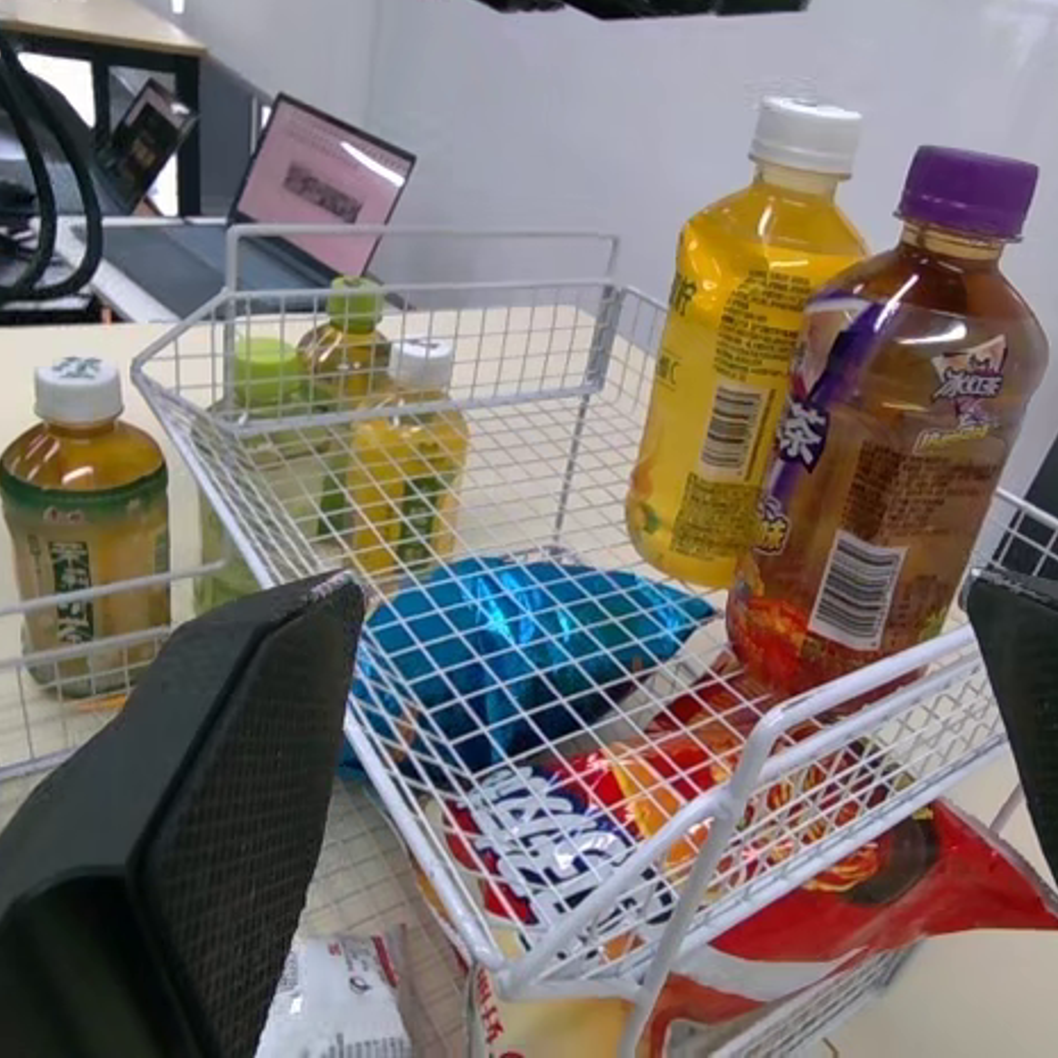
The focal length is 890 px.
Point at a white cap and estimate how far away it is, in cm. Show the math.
Position in the image: (797, 135)
Edge pixels: (756, 125), (856, 145)
Size in pixels = sqrt((856 - 756)^2 + (145 - 125)^2) = 102 px
Real size ≈ 2.9 cm
Distance = focal length * real size / size in pixels = 890 * 2.9 / 102 = 25.3 cm
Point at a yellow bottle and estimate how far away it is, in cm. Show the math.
Position in the image: (767, 244)
Edge pixels: (646, 557), (829, 108)
Size in pixels = sqrt((829 - 646)^2 + (557 - 108)^2) = 485 px
Real size ≈ 14.8 cm
Distance = focal length * real size / size in pixels = 890 * 14.8 / 485 = 27.2 cm
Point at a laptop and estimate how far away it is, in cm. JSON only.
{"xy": [317, 160], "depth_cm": 127.4}
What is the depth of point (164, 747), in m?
0.061
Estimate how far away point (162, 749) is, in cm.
6.0
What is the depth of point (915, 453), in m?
0.217
